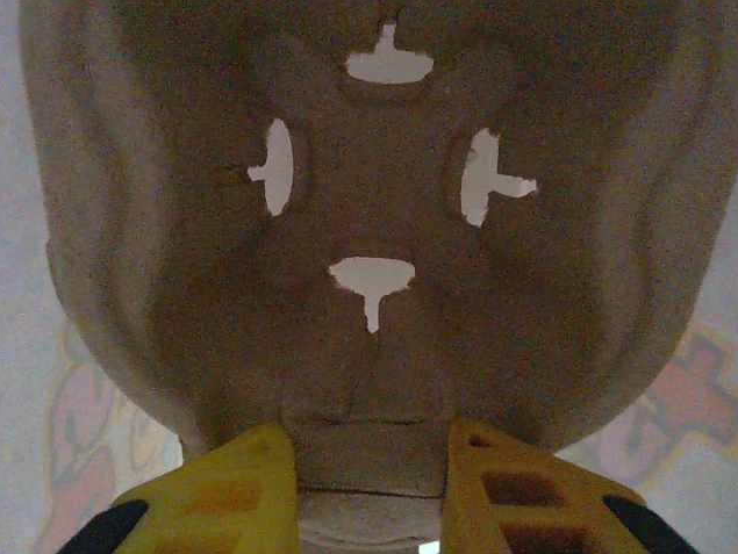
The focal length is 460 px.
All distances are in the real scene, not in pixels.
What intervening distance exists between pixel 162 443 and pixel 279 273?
17.5cm

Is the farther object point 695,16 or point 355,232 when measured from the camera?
point 355,232

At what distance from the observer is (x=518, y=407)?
0.087m

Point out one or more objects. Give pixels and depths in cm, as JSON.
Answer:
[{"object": "pulp cup carrier", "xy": [369, 173], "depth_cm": 11.2}]

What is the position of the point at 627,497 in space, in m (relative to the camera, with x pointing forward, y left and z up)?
(0.063, -0.036, -0.030)

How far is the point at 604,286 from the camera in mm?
79

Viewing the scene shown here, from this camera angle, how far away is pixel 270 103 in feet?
0.326

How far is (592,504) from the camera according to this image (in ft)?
0.199

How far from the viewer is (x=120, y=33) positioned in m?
0.066

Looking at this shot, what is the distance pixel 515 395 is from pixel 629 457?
19.5 cm

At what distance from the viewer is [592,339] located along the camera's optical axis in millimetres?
83

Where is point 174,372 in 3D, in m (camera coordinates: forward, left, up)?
(0.084, 0.036, -0.018)

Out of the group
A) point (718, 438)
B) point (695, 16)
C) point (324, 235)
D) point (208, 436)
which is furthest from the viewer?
point (718, 438)

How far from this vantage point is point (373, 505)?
8.1 cm

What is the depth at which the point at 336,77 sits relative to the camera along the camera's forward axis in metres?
0.101

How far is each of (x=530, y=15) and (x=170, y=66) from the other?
6.1 centimetres

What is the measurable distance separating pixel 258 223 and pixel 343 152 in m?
0.026

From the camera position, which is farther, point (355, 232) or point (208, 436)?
point (355, 232)
